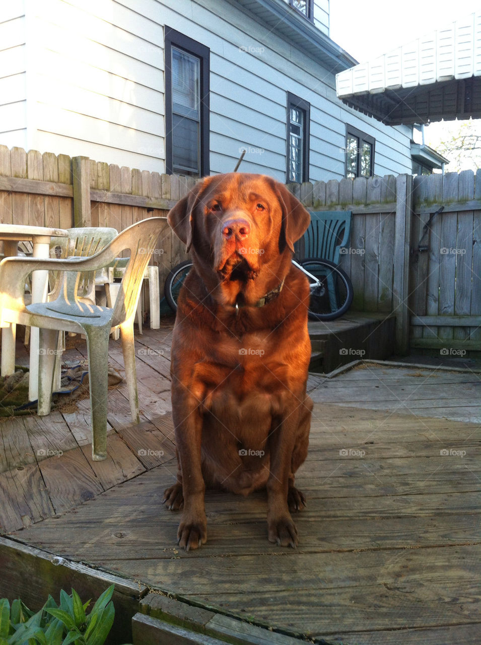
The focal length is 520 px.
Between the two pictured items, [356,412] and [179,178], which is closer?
[356,412]

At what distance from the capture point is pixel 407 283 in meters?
6.38

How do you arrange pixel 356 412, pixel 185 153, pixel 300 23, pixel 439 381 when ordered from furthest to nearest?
pixel 300 23 → pixel 185 153 → pixel 439 381 → pixel 356 412

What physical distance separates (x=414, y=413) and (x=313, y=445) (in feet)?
2.92

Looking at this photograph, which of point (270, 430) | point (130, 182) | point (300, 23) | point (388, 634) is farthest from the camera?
point (300, 23)

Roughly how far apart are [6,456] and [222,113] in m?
6.39

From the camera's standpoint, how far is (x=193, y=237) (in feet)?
6.19

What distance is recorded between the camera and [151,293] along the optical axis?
556cm

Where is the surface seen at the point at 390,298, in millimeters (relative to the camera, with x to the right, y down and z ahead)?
(1899, -310, 6594)

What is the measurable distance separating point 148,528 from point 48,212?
12.9 feet

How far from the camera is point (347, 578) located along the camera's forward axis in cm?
145

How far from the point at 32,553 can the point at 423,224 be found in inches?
231

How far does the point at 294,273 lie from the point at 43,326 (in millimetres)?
1421

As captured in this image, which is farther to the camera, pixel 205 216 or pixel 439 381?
pixel 439 381

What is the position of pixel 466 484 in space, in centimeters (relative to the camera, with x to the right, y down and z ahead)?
(91, 65, 210)

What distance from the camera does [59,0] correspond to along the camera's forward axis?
5.23 m

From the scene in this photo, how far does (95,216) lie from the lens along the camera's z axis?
538cm

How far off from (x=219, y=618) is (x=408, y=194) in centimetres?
583

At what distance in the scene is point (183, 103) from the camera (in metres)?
6.99

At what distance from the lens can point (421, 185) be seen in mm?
6277

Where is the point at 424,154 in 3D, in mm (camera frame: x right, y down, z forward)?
(5668, -5164, 15969)

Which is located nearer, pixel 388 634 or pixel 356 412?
pixel 388 634

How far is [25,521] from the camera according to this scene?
1.77 meters
